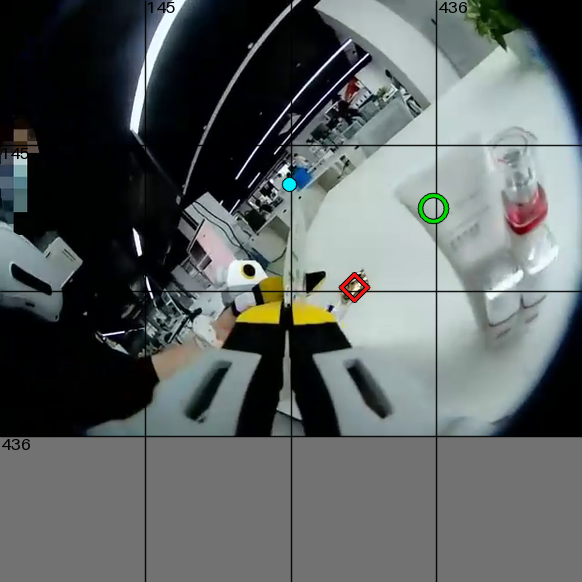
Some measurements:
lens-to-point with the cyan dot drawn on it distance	309 cm.
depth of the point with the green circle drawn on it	29 cm.
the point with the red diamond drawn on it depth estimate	34 cm.
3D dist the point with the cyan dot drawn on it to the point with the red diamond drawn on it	283 cm.
